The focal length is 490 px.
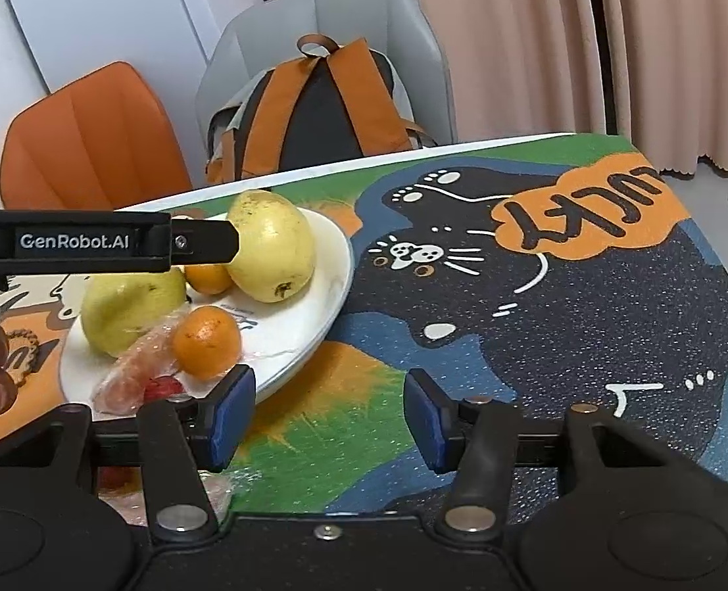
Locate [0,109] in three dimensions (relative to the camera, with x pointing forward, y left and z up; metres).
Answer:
(0.912, 0.906, 0.453)

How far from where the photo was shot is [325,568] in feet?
0.169

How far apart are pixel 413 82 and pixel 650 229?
49.9 centimetres

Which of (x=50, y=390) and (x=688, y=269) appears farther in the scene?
(x=50, y=390)

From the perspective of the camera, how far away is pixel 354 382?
265mm

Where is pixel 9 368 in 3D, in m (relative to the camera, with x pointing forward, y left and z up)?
(0.357, 0.318, -0.073)

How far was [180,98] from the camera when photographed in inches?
41.19

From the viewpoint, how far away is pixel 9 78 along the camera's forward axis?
93.0 cm

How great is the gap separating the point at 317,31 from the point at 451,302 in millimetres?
699

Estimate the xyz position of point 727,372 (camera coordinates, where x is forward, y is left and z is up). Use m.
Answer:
(0.196, -0.185, -0.042)

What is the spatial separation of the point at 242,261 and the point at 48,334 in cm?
23.9

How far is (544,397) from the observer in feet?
0.738

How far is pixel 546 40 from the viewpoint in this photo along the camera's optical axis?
1266mm

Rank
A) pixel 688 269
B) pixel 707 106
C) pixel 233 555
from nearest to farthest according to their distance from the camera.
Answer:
pixel 233 555 → pixel 688 269 → pixel 707 106

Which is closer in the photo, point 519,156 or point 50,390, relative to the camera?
point 50,390

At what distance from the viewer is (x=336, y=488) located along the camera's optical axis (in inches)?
8.54

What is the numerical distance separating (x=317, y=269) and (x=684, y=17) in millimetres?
1549

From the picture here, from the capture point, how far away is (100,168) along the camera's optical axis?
1.031 m

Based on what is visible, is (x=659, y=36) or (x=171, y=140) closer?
(x=171, y=140)

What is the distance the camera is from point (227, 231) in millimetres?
187

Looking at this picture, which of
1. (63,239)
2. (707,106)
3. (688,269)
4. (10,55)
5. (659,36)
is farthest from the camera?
(707,106)

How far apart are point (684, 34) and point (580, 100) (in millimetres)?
447

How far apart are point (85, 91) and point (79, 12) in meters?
0.211
